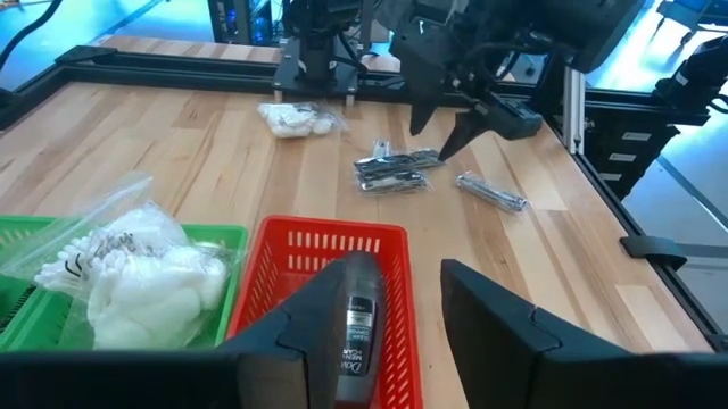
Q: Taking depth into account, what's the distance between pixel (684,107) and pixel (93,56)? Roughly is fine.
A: About 37in apart.
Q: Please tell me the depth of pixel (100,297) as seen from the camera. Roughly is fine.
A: Maybe 9in.
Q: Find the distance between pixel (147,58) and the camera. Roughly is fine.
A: Depth: 23in.
